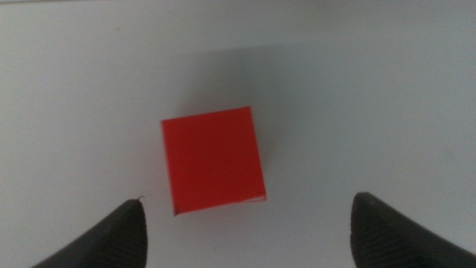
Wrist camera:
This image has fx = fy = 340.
width (the cube):
4.9 cm
the cube distance to camera:
17.9 cm
